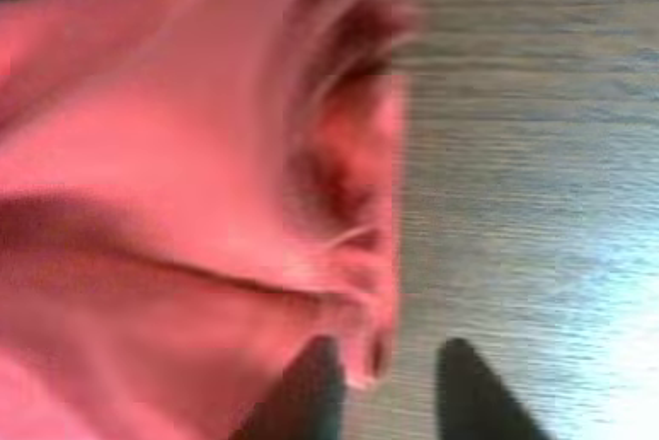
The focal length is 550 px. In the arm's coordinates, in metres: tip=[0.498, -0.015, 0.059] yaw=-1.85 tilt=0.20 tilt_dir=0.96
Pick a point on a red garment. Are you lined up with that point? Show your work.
Red garment: at (125, 145)
Spot straight below the gripper: (432, 205)
Offset right in the image: about -0.086 m
Offset up in the image: about 0.016 m
Image right, in the arm's axes = (cos(yaw), sin(yaw)) = (cos(-1.85), sin(-1.85)) = (-0.276, -0.961)
Image up, in the arm's axes = (-sin(yaw), cos(yaw)) = (0.961, -0.276)
Move = offset right * image right + offset up * image up = -0.086 * (-0.276, -0.961) + 0.016 * (0.961, -0.276) = (0.039, 0.078) m
Target = tip + move = (0.498, -0.015) + (0.039, 0.078) = (0.537, 0.063) m
Distance to move = sqrt(0.039^2 + 0.078^2) = 0.087 m
Lined up (within 0.02 m)? 0.087 >= 0.02, so no
